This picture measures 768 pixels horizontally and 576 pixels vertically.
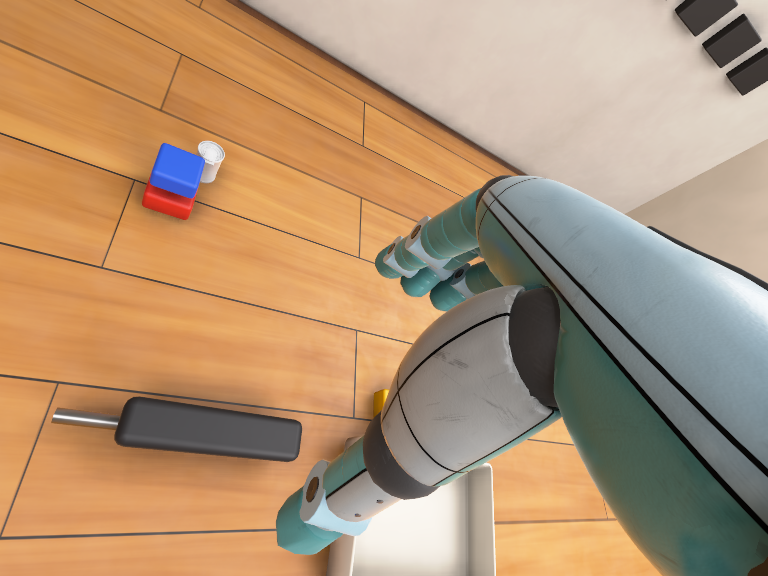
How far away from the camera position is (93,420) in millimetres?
378

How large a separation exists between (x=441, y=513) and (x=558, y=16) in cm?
90.3

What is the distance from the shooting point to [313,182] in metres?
0.693

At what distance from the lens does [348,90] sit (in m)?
0.852

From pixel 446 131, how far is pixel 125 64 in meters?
0.683

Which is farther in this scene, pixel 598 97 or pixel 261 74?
pixel 598 97

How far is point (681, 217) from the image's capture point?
2130mm

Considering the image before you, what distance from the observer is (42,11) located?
0.539 m

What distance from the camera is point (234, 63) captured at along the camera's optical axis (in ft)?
2.291

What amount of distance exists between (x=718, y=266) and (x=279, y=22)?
36.44 inches

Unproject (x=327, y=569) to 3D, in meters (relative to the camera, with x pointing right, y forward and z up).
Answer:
(-0.064, 0.464, -0.320)

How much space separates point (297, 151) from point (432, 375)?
67.6 centimetres

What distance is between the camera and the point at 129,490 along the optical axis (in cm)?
39.7

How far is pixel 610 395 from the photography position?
0.212 feet

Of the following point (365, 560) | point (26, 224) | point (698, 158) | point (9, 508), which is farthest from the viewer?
point (698, 158)

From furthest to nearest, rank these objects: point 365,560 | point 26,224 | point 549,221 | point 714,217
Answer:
point 714,217 > point 365,560 > point 26,224 > point 549,221

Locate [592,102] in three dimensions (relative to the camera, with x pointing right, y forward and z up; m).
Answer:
(0.487, 0.955, 0.433)

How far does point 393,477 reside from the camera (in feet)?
0.361

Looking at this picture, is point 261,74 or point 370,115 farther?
point 370,115

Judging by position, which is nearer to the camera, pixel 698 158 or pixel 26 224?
pixel 26 224

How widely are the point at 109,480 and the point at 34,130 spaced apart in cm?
40.4

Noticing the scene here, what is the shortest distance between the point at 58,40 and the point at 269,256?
1.269ft

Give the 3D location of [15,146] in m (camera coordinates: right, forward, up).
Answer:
(-0.413, 0.459, 0.159)
